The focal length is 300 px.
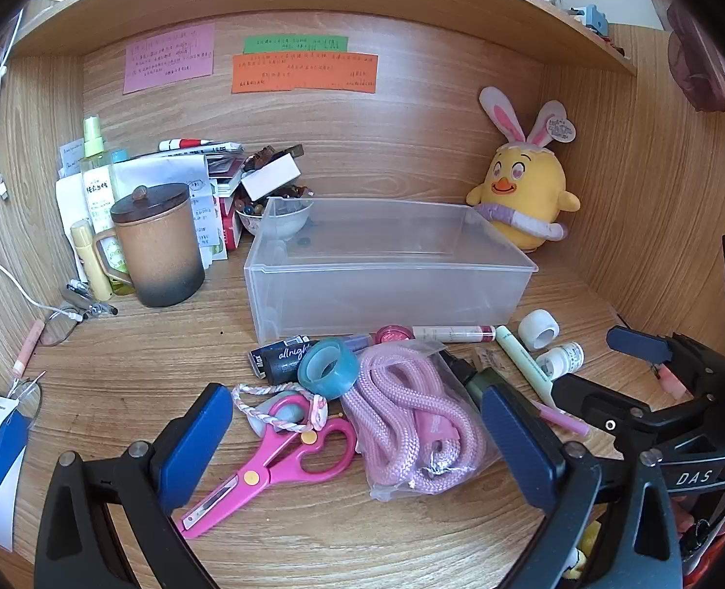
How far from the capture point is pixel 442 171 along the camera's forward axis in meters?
0.47

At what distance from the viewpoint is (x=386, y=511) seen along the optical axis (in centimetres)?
14.3

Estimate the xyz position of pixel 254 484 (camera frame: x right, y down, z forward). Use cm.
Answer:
(-6.2, 10.9, 13.9)

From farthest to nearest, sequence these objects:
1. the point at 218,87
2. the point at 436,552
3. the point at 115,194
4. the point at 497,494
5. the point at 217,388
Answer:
the point at 218,87
the point at 115,194
the point at 497,494
the point at 436,552
the point at 217,388

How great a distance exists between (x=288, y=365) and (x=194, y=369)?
0.09 metres

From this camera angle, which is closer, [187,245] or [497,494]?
[497,494]

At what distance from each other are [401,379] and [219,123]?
1.350 ft

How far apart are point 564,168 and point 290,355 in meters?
0.51

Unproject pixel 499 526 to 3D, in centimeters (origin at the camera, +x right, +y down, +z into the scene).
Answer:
(8.6, 14.4, 13.0)

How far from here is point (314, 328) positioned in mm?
252

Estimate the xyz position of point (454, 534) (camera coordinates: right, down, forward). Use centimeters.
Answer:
(5.6, 14.2, 12.9)

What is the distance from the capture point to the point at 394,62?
1.140 feet

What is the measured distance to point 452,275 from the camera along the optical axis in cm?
23.8

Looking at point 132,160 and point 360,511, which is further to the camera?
point 132,160

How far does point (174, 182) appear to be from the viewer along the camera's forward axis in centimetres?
26.7

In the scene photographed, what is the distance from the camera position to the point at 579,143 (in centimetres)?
35.0

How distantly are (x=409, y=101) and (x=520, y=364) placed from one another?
39.8 cm

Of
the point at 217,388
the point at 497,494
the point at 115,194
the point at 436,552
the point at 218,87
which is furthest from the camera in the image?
the point at 218,87

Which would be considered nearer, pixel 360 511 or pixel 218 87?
pixel 360 511

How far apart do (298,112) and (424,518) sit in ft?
1.56

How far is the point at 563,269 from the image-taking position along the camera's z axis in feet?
1.37

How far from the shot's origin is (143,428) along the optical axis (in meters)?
0.16

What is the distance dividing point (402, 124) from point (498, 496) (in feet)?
1.57
